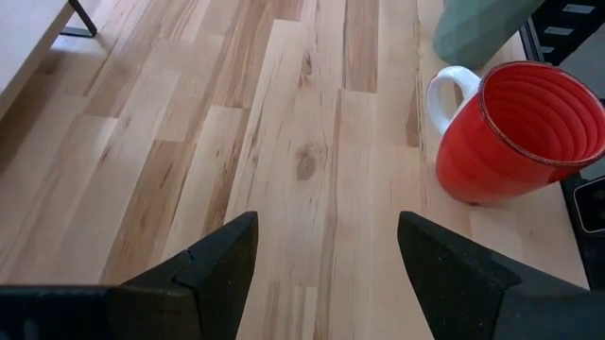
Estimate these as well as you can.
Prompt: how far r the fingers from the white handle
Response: 7.7 inches.

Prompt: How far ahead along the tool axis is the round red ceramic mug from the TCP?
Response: 6.2 inches.

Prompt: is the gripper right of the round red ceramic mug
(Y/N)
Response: N.

